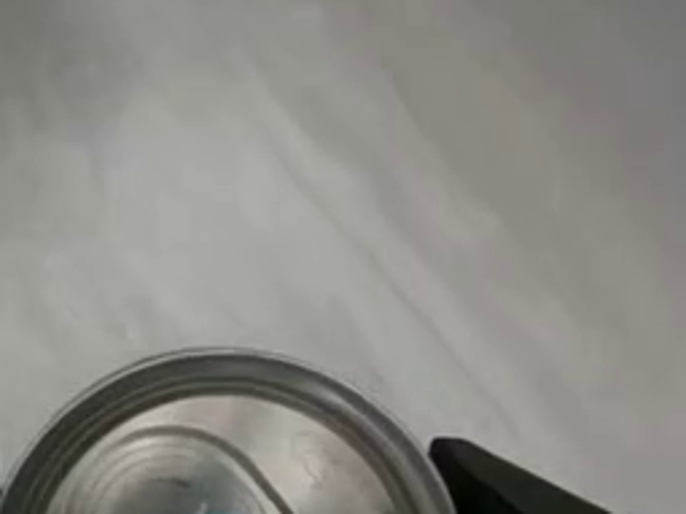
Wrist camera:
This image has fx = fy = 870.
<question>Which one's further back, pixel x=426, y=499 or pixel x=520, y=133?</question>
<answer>pixel x=520, y=133</answer>
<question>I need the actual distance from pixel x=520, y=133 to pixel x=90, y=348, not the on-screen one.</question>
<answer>13.4 cm</answer>
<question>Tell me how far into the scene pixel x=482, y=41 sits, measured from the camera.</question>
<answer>26.9 cm</answer>
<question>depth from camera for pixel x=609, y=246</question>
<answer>26.3 cm</answer>
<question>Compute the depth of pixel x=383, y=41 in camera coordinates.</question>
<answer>26.3 cm</answer>
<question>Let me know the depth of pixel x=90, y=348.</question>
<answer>23.1 cm</answer>
